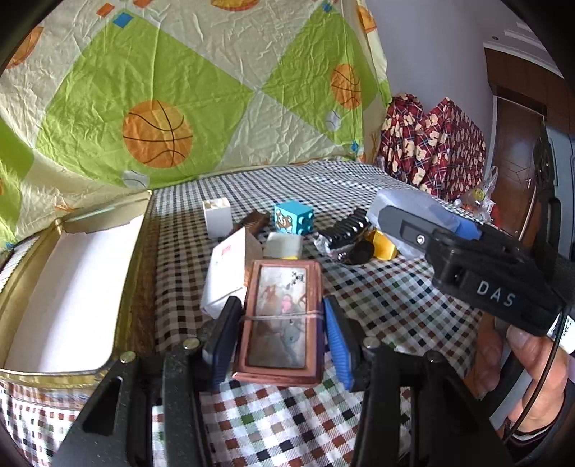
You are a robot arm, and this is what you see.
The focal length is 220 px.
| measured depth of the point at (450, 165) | 753 mm. |
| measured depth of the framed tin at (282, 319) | 105 mm. |
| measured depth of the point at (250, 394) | 110 mm. |
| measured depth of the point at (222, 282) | 158 mm. |
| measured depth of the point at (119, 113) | 290 mm. |
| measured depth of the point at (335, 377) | 119 mm. |
